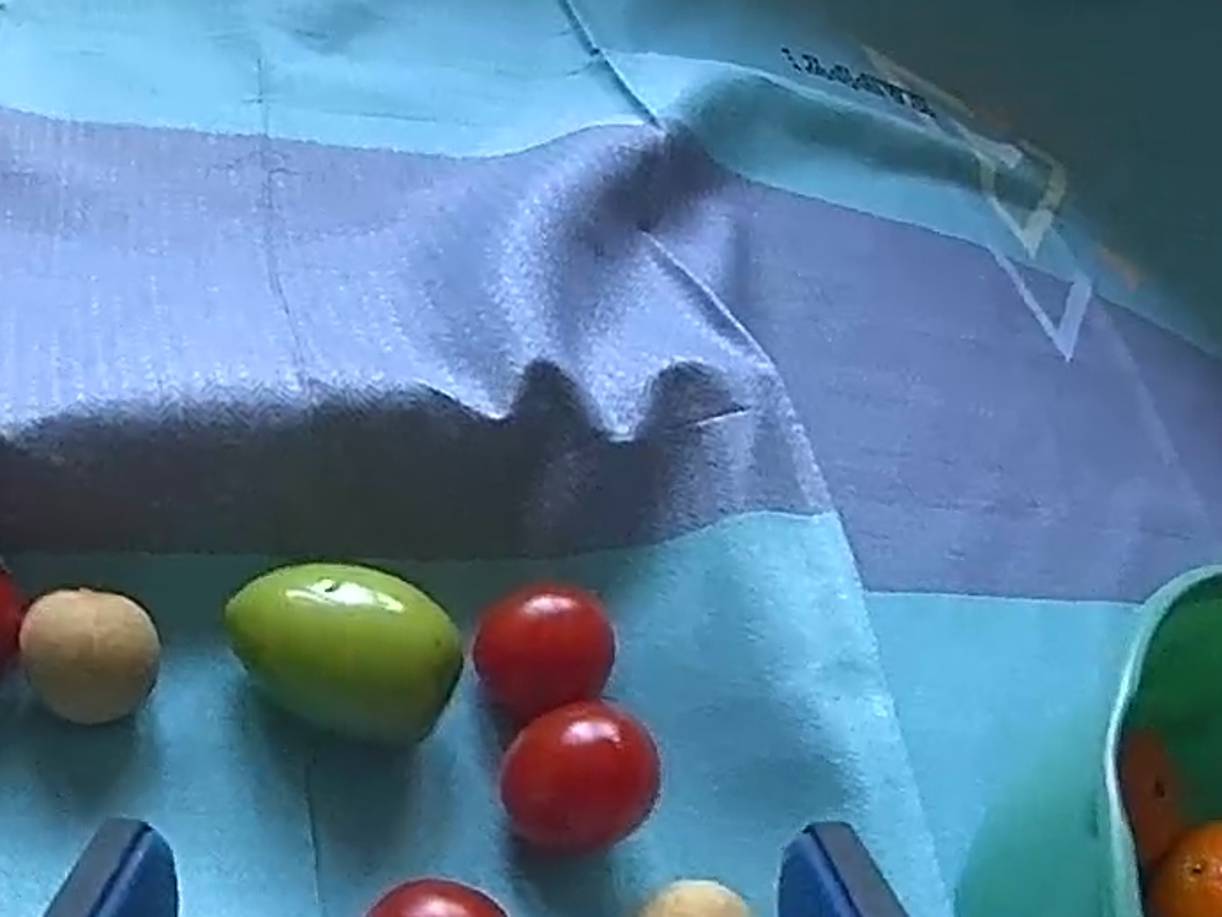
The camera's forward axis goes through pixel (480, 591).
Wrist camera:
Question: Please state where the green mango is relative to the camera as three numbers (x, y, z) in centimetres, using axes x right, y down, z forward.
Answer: [-2.7, 1.5, 19.4]

